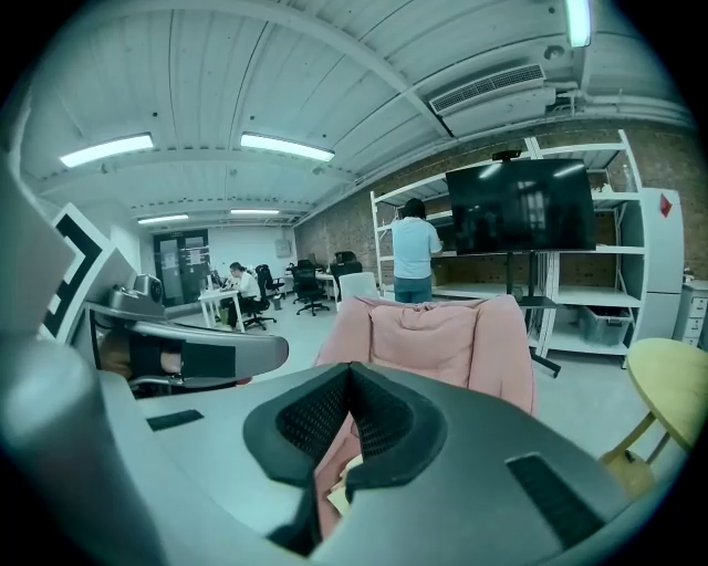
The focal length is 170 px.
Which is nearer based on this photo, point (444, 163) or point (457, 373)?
point (457, 373)

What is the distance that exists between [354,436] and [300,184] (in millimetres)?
4100

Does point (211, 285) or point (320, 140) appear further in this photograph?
point (211, 285)

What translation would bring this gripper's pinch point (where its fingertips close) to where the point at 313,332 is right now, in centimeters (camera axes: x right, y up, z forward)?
(-58.0, -74.0, 234.5)

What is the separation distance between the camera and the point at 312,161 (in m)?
2.45

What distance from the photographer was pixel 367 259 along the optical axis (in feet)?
10.82

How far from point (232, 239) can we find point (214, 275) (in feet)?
7.40

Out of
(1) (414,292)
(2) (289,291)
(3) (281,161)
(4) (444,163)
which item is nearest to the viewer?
(1) (414,292)

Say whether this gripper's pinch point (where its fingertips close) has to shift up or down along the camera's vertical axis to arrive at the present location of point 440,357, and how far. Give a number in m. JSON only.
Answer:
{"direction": "down", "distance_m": 0.193}

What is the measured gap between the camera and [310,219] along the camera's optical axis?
16.158ft

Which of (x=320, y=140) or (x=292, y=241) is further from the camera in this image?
(x=292, y=241)

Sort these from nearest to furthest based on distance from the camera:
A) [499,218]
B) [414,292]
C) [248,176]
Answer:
[499,218], [414,292], [248,176]

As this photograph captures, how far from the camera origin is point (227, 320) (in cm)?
260.0

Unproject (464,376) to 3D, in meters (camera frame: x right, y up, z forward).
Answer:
(0.343, -0.296, 0.416)

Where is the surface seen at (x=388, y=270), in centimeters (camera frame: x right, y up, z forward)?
(59.2, 16.1, 265.9)

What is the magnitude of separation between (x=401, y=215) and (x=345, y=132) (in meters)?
1.51

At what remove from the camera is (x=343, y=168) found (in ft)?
9.54

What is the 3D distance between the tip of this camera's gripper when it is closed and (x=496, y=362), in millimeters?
488

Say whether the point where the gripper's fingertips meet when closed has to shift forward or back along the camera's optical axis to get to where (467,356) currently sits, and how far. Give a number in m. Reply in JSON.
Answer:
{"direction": "forward", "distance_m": 0.330}

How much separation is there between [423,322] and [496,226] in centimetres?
116.1

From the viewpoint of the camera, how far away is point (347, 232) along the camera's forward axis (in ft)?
12.06

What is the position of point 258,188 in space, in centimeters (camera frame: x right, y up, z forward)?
(-207.4, 203.2, 314.8)

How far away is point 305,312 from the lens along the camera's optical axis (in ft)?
11.36

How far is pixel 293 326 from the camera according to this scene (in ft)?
8.96

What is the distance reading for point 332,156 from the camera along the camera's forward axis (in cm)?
197.4

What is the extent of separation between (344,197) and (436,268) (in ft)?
8.72

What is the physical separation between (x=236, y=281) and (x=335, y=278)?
183.6cm
